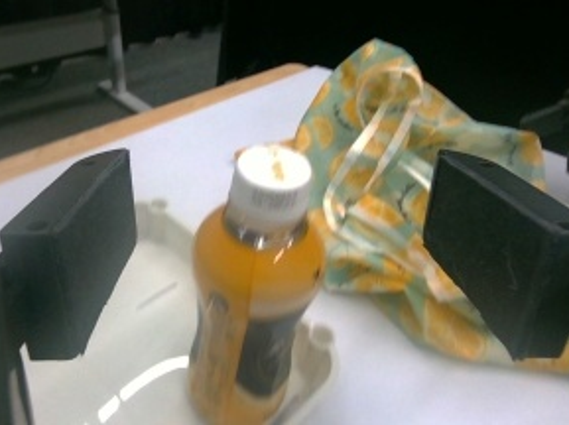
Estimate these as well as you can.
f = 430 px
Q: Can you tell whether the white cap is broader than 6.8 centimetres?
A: No
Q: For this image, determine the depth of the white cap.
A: 17.4 centimetres
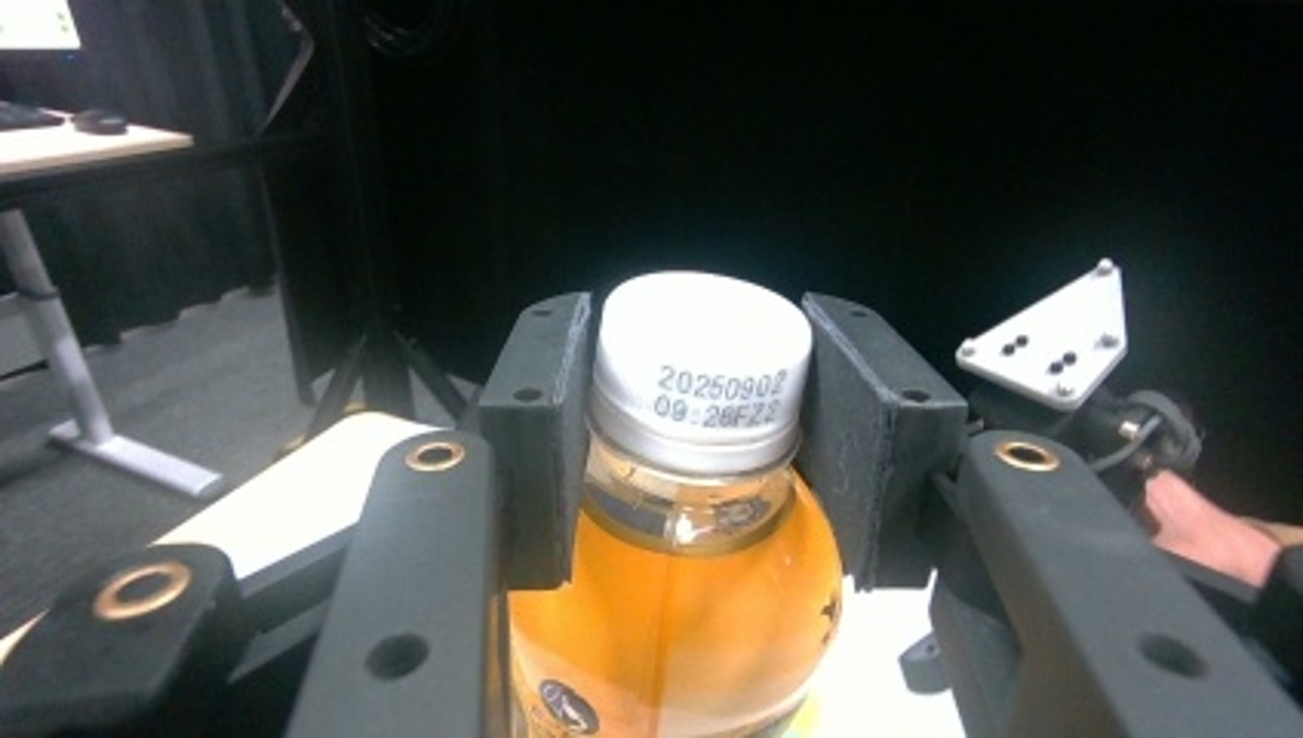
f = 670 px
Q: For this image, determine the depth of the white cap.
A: 9.3 centimetres
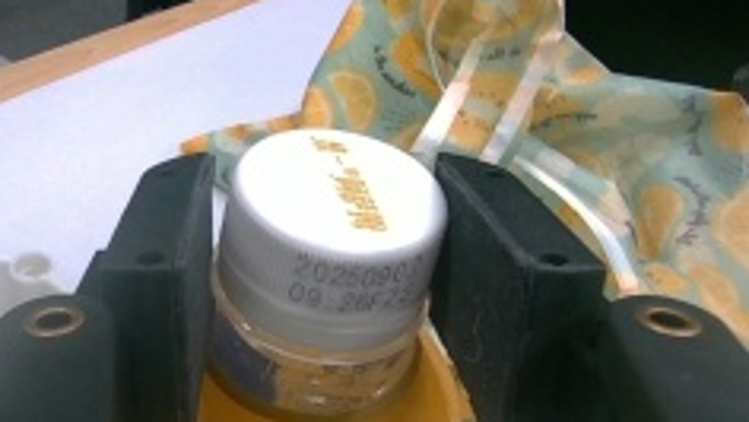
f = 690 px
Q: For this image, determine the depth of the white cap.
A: 9.4 centimetres
